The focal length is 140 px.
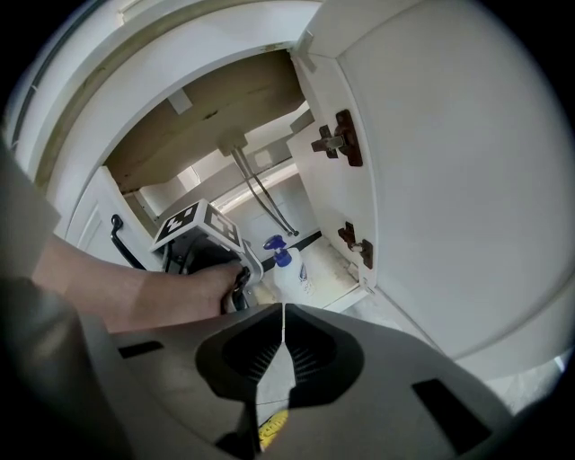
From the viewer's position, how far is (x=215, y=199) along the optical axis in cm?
49.5

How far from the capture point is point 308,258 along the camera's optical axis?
0.438 meters

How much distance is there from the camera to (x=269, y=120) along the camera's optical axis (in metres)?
0.332

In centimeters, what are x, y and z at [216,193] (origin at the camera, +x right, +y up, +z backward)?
(-27.2, 16.2, -48.6)

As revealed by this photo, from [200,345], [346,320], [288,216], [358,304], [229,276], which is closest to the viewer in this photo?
[200,345]

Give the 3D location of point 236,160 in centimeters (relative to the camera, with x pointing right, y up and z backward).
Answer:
(-13.4, 20.4, -33.4)

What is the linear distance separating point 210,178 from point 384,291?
2.027 feet

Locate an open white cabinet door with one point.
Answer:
(449, 179)

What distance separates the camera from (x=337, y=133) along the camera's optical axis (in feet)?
0.432

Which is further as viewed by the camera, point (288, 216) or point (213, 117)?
point (288, 216)

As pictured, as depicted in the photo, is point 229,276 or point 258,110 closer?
point 229,276

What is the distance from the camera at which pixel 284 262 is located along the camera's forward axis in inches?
9.54

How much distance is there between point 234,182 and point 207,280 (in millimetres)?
457

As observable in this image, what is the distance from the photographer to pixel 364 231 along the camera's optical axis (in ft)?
0.626

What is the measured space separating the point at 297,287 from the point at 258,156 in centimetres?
46.9

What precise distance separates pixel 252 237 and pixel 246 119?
0.509 meters

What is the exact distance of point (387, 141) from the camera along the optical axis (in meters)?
0.087

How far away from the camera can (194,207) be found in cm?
13.8
